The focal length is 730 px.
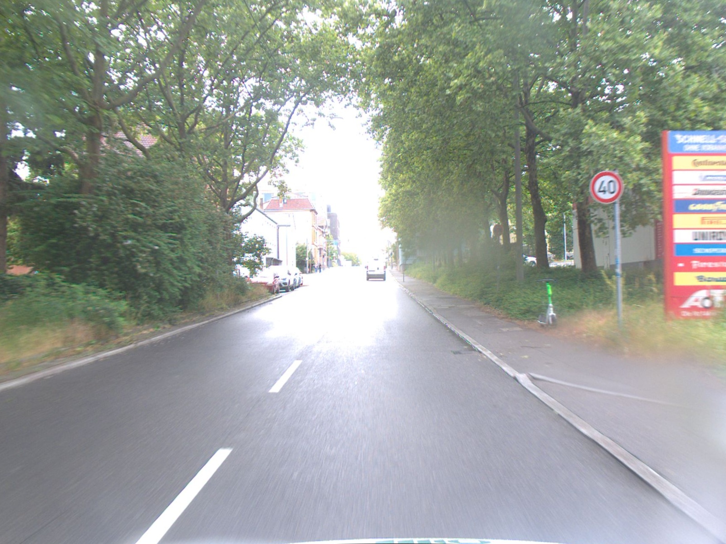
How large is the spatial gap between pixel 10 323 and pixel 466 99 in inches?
479

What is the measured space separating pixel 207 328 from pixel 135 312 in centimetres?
258

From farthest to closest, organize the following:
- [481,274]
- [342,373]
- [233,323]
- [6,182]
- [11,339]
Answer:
[481,274]
[6,182]
[233,323]
[11,339]
[342,373]

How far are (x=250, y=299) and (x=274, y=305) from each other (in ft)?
3.34

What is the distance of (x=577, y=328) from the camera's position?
1581 centimetres

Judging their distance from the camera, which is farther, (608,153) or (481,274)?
(481,274)

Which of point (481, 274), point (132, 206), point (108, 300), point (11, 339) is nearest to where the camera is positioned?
point (11, 339)

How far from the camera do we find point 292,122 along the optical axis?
37.1 metres

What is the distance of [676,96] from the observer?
17836 mm

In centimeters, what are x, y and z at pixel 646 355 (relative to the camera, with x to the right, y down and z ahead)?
(451, 126, 1147)

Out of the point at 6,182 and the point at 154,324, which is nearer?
the point at 154,324

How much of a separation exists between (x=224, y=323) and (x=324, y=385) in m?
11.3

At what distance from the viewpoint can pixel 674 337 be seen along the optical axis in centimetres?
1137

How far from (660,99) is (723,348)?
12.2 metres

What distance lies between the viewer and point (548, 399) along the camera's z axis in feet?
28.1

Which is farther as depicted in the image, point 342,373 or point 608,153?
point 608,153

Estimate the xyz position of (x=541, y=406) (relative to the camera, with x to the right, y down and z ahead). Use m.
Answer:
(2.02, 1.46, 8.26)

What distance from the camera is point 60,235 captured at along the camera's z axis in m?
17.4

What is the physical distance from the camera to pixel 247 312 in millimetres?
25459

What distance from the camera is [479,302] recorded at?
93.5ft

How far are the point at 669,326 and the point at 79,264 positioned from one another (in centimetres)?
1205

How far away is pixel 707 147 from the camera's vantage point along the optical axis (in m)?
13.6

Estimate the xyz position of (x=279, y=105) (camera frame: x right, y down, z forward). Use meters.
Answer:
(-3.60, -6.84, 31.68)
